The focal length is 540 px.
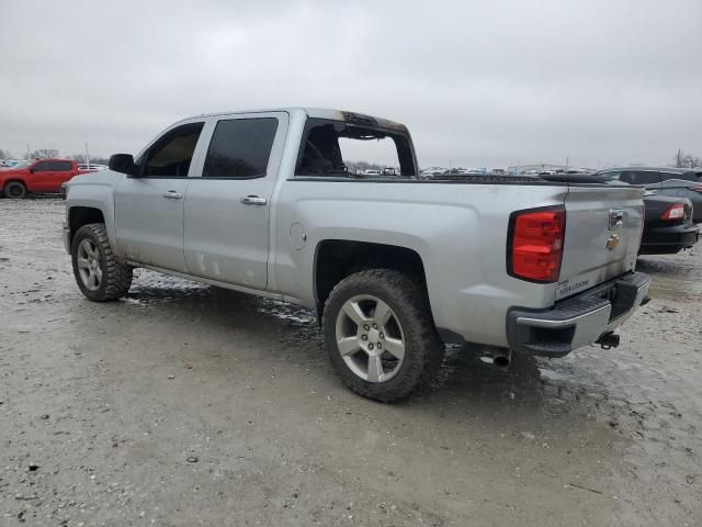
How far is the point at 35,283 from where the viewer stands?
269 inches

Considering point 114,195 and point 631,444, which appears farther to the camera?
point 114,195

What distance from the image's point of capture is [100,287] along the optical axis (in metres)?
5.68

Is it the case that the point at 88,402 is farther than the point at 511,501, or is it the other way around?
the point at 88,402

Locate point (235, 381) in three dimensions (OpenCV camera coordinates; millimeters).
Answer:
(-824, 839, 3836)

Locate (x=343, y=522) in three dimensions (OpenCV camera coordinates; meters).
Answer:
(-0.03, 1.14, 2.38)

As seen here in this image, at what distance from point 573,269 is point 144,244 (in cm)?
383

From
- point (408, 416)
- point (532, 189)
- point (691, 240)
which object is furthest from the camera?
point (691, 240)

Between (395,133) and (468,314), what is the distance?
2714mm

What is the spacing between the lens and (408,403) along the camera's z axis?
3.52 meters

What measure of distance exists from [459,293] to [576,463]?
3.59ft

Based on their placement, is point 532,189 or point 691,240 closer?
point 532,189

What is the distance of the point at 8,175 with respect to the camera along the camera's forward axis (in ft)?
73.0

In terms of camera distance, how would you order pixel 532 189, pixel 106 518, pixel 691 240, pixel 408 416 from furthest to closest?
pixel 691 240 → pixel 408 416 → pixel 532 189 → pixel 106 518

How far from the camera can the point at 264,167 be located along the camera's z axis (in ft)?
13.6

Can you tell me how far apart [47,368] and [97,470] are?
1615 mm

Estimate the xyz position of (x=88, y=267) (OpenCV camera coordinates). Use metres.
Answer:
(-2.83, 0.04, 5.81)

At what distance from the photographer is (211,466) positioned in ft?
9.07

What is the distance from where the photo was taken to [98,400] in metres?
3.46

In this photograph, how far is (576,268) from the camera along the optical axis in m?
2.99

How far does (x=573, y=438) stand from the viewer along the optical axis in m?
3.16

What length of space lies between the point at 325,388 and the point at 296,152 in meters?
1.75

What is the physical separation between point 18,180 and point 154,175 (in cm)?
2133
